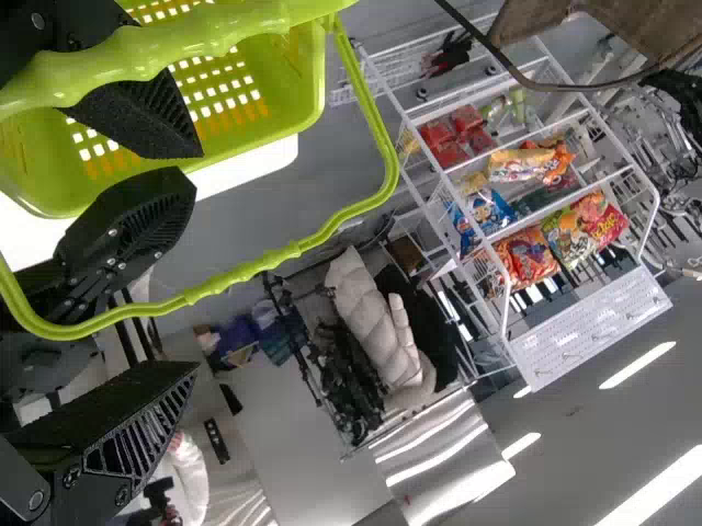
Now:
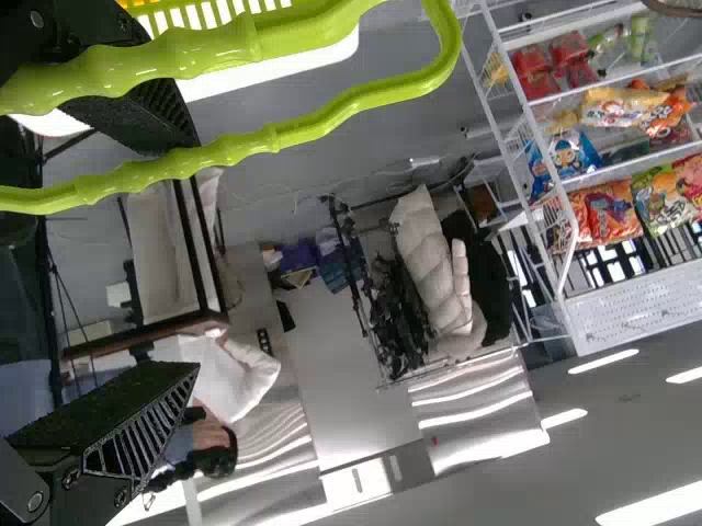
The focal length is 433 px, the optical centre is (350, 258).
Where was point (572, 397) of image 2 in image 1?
[522, 421]
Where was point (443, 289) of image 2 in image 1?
[388, 344]
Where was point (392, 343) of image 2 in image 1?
[348, 408]
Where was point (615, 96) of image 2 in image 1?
[514, 157]
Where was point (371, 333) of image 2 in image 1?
[325, 402]
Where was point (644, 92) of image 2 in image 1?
[535, 151]
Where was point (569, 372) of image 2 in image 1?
[515, 396]
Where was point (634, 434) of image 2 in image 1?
[586, 447]
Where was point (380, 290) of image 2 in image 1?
[327, 356]
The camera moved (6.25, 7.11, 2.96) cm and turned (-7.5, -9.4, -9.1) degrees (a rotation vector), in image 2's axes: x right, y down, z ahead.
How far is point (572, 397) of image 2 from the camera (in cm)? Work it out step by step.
In image 1: (522, 421)
Lens distortion: small
Corrected for the turn = (522, 421) rotated by (7.5, 9.4, 9.1) degrees = (575, 400)
Shift in x = 575 - 572 = 3 px, too small to triangulate
Depth: about 591.7 cm
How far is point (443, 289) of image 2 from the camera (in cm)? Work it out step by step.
In image 1: (388, 344)
Lens distortion: small
Corrected for the turn = (388, 344) rotated by (7.5, 9.4, 9.1) degrees = (450, 298)
Shift in y = 298 - 289 = 9 px, too small to triangulate
Depth: about 324.5 cm
